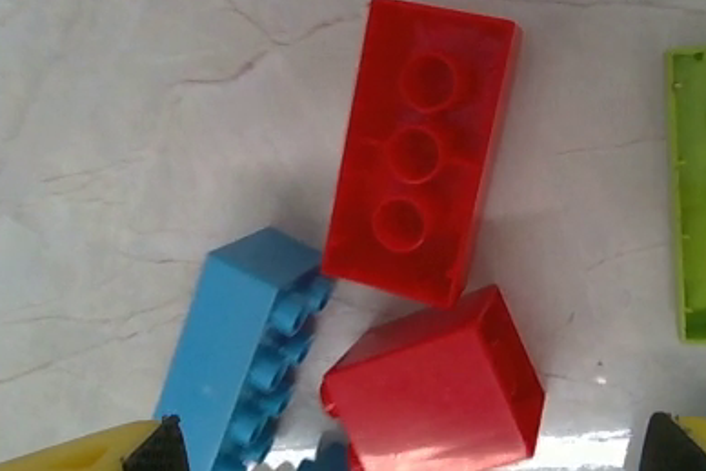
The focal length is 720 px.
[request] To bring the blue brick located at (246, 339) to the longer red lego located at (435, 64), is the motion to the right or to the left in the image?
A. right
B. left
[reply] A
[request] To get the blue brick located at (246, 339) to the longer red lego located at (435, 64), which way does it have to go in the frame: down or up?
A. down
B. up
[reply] B
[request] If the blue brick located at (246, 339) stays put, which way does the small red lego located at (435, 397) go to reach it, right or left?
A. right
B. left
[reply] B
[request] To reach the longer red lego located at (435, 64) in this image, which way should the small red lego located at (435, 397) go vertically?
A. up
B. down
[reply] A
